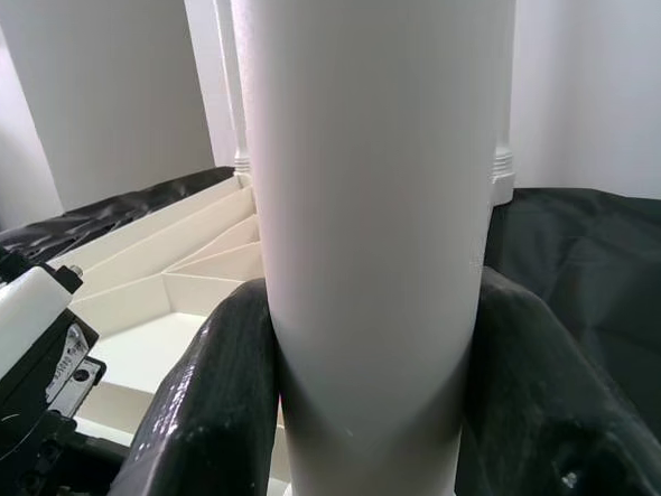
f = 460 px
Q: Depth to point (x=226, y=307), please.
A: approximately 7.6 cm
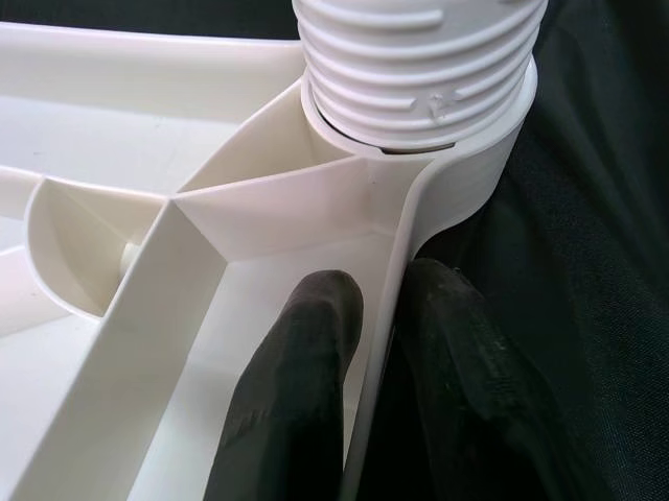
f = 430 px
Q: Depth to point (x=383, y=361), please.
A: approximately 7.7 cm
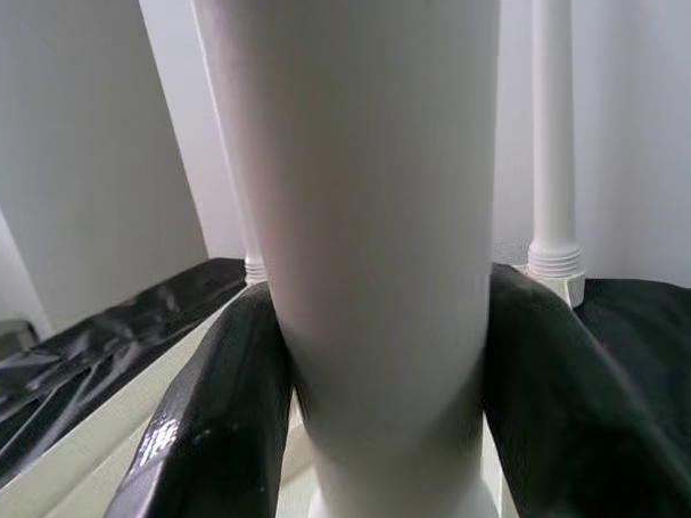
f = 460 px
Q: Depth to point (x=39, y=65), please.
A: approximately 84.6 cm
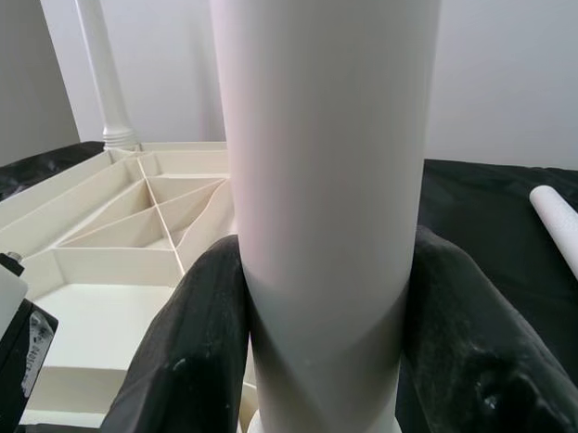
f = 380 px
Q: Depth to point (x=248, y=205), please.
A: approximately 6.7 cm
